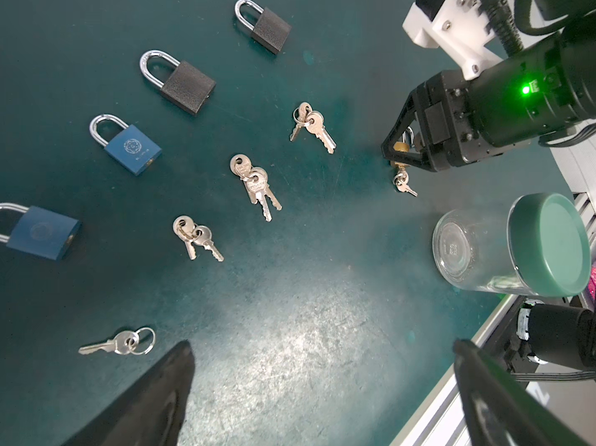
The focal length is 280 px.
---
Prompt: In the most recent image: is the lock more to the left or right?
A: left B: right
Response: A: left

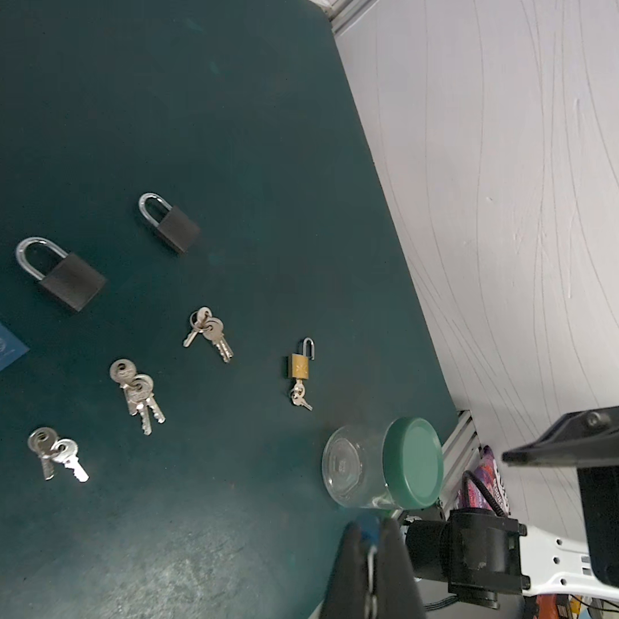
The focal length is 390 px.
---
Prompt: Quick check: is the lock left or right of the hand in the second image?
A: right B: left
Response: B: left

